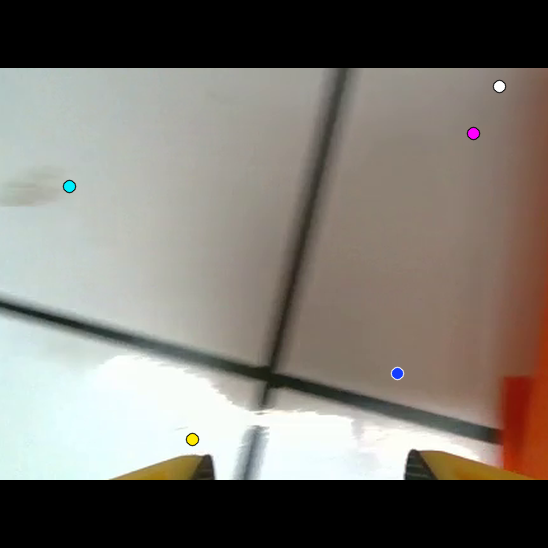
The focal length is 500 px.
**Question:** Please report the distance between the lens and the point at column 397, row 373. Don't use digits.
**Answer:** Twelve centimetres

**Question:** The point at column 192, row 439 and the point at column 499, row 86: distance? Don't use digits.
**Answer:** Eleven centimetres

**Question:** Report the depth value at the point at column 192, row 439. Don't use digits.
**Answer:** Thirteen centimetres

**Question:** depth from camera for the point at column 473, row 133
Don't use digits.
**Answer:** Ten centimetres

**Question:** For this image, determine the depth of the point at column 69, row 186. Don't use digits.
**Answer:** Twelve centimetres

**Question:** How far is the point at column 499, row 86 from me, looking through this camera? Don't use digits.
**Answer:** Ten centimetres

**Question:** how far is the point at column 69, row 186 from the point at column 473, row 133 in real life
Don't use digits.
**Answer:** Nine centimetres

